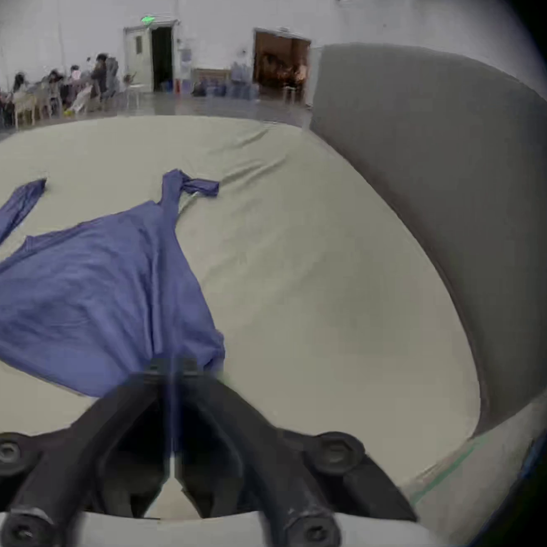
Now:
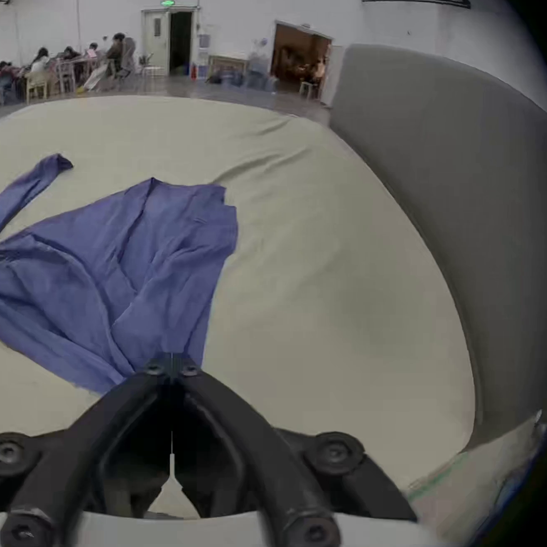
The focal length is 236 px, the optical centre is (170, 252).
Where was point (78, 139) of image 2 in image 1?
[65, 163]
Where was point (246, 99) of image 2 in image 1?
[231, 110]
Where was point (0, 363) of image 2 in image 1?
[0, 382]
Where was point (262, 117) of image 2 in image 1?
[243, 128]
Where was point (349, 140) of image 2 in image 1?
[331, 141]
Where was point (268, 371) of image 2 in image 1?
[256, 376]
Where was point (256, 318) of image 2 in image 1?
[241, 325]
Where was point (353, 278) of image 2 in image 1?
[339, 278]
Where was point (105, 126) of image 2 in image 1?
[90, 149]
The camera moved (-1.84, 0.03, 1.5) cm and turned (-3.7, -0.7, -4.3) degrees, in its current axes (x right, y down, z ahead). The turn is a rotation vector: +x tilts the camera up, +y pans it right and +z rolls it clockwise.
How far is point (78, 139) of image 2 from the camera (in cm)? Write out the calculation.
Match in image 1: (65, 163)
Lens distortion: too large to triangulate
Depth by eye: about 67.6 cm
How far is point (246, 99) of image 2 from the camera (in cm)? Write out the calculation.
Match in image 1: (231, 110)
Lens distortion: too large to triangulate
Depth by eye: about 375.8 cm
